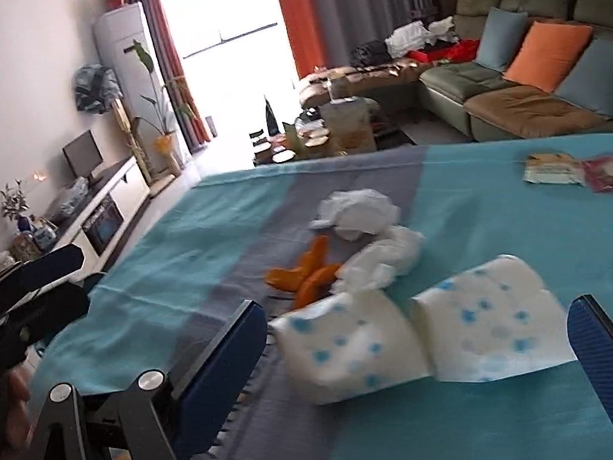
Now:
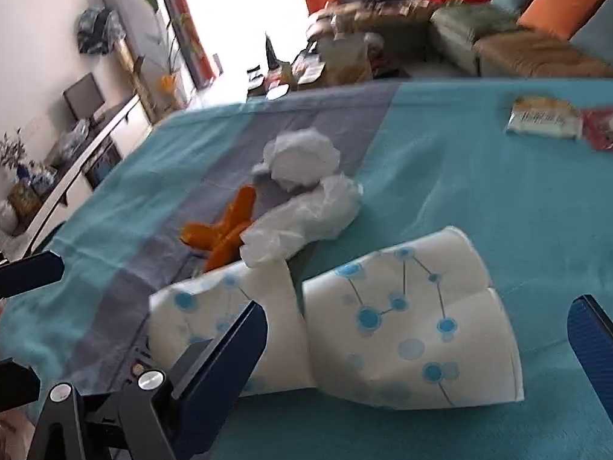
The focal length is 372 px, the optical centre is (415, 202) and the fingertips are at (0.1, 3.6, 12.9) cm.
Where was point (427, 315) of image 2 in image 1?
[507, 310]
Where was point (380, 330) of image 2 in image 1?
[478, 323]
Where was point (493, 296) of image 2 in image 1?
[547, 294]
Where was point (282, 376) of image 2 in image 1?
[401, 371]
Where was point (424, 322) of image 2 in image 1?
[506, 315]
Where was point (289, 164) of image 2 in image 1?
[355, 218]
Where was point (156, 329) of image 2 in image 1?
[287, 350]
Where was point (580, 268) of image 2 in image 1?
[598, 274]
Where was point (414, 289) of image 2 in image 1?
[494, 295]
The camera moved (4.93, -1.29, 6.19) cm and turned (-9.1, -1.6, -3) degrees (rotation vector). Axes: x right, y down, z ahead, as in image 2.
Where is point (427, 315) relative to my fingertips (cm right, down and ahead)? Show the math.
Match in image 1: (507, 310)
Lens distortion: small
Corrected for the turn = (507, 310) rotated by (9.1, 1.6, 3) degrees = (511, 254)
Parallax in x = 511 - 427 = 84 px
Pixels from centre = 511 - 415 = 96 px
Depth = (focal length * move right - pixels from centre * move ahead) / parallax = (372 * 4.93 - 96 * 6.19) / 84 = (1833.96 - 594.24) / 84 = 1239.72 / 84 = 14.8 cm
Right of the camera = (x - centre x) * depth / focal length = (427 - 415) * 14.8 / 372 = 0.5 cm
Down from the camera = (y - centre y) * depth / focal length = (315 - 202) * 14.8 / 372 = 4.5 cm
Offset = (right, down, depth) - fingertips = (0.5, 4.5, 14.8) - (0.1, 3.6, 12.9) = (0.4, 0.9, 1.9) cm
Between the fingers? no
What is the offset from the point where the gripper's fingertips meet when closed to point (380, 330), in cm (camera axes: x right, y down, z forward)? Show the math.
Match in image 1: (478, 323)
Lens distortion: small
Corrected for the turn = (478, 323) rotated by (9.1, 1.6, 3) degrees = (481, 264)
Parallax in x = 481 - 380 = 101 px
Pixels from centre = 481 - 415 = 66 px
Depth = (focal length * move right - pixels from centre * move ahead) / parallax = (372 * 4.93 - 66 * 6.19) / 101 = (1833.96 - 408.54) / 101 = 1425.42 / 101 = 14.1 cm
Right of the camera: about -1.4 cm
Down from the camera: about 5.1 cm
Offset = (right, down, depth) - fingertips = (-1.4, 5.1, 14.1) - (0.1, 3.6, 12.9) = (-1.5, 1.5, 1.2) cm
Between the fingers? maybe
